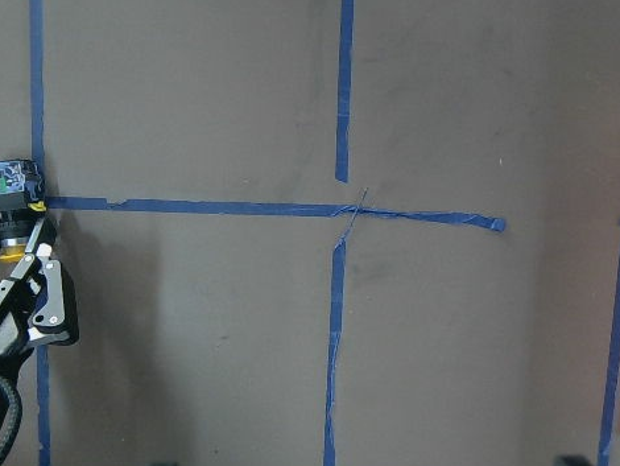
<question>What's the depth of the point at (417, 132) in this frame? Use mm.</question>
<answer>around 487mm</answer>
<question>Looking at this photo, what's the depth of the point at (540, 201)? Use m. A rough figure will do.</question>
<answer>around 0.49m</answer>
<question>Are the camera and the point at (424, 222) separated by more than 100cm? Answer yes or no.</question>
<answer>no</answer>
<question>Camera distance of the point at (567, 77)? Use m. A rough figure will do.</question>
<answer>around 0.48m</answer>
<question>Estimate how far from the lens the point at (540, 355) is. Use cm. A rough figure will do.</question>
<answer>around 51cm</answer>
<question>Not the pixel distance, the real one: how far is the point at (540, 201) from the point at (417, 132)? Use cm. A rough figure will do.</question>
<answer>around 11cm</answer>
